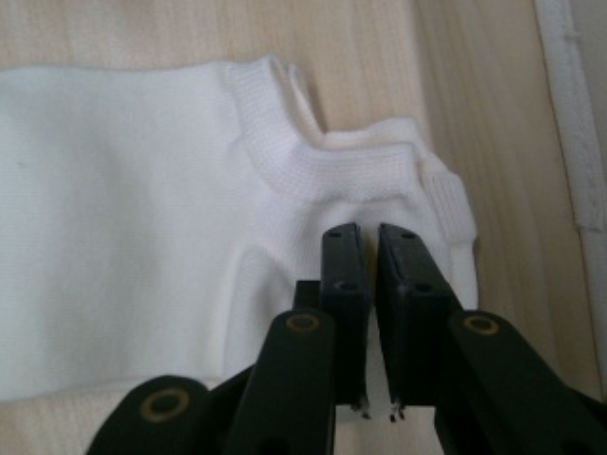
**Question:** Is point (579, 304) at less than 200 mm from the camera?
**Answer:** yes

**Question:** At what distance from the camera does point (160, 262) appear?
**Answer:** 97 mm

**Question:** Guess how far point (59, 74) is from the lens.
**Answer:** 108 mm

